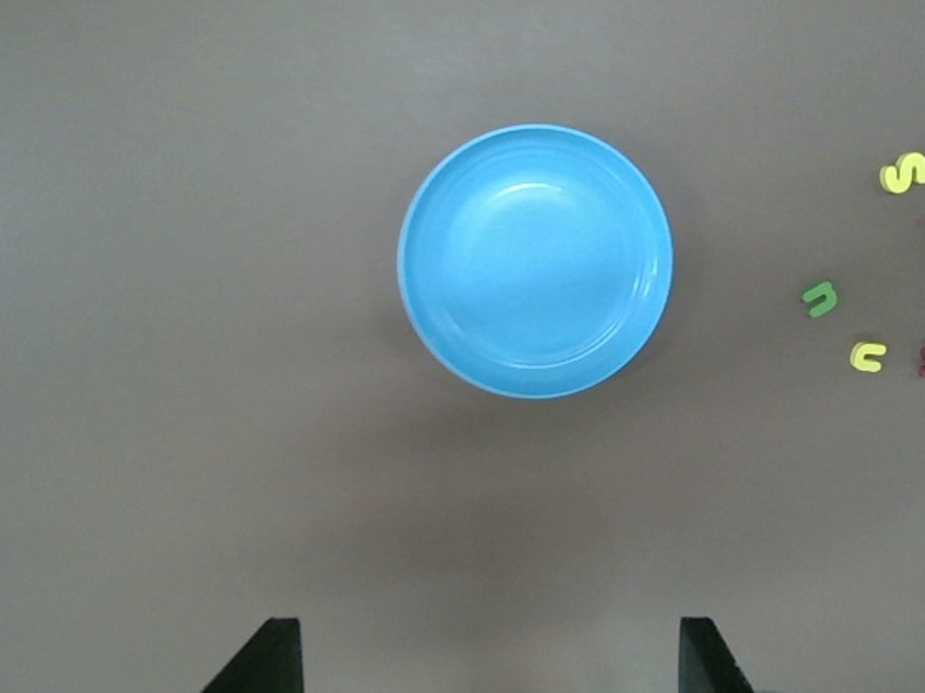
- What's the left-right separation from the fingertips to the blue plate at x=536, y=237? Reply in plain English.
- Roughly 13 mm right for the blue plate.
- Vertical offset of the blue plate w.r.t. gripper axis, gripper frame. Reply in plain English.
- Roughly 147 mm up.
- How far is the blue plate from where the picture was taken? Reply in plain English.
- It's 473 mm away.
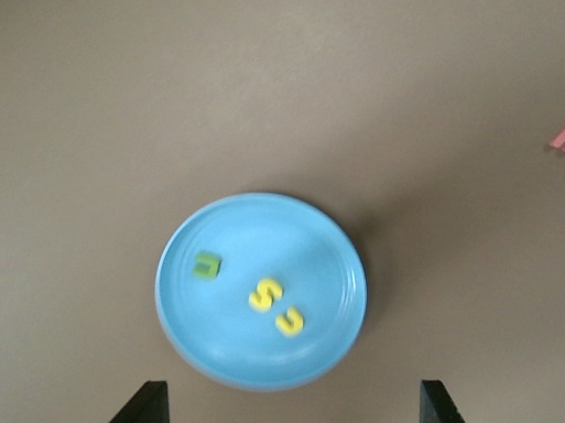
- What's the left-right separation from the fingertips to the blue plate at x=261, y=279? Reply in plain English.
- Roughly 50 mm left for the blue plate.
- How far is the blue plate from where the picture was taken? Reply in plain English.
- It's 415 mm away.
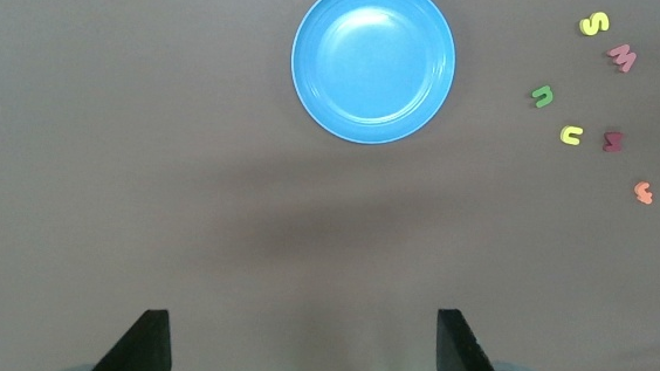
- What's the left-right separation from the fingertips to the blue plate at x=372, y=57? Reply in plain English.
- Roughly 58 mm right for the blue plate.
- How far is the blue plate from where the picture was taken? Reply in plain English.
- It's 562 mm away.
